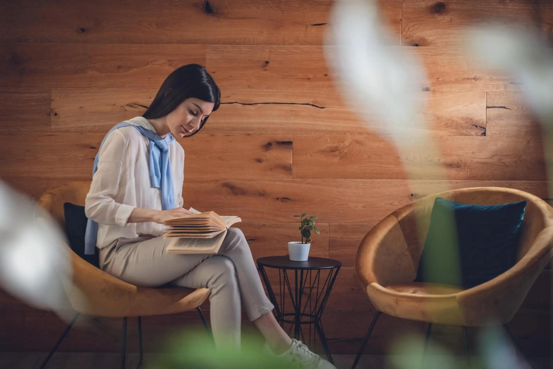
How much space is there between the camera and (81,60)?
2402mm

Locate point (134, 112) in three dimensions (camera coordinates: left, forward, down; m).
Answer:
(0.70, 2.41, -0.36)

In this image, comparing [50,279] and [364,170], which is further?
[364,170]

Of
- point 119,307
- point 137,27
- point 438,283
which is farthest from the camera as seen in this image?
point 137,27

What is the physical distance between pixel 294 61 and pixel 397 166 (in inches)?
29.2

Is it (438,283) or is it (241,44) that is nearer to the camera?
(438,283)

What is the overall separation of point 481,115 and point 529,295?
3.04 ft

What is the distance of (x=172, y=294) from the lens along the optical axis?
1741 mm

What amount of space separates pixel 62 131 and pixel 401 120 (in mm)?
1688

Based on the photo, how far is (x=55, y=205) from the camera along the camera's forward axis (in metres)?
1.97

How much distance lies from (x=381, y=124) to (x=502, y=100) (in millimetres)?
628

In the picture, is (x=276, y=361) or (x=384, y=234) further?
(x=384, y=234)

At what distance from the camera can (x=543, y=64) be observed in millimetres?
2455

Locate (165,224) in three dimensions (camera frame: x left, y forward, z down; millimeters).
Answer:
(379, 1660, 135)

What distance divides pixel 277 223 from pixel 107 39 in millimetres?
1240

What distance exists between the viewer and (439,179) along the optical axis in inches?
96.9

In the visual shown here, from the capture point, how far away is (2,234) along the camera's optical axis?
2.27m

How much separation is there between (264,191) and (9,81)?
4.49 feet

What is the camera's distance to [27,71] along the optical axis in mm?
2395

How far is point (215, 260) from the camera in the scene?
175 centimetres

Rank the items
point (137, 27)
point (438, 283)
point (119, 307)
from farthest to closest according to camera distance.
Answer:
point (137, 27)
point (438, 283)
point (119, 307)

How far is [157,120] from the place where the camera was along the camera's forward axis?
196 cm

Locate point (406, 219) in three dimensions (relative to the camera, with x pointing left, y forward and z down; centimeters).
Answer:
(-59, 221, 16)
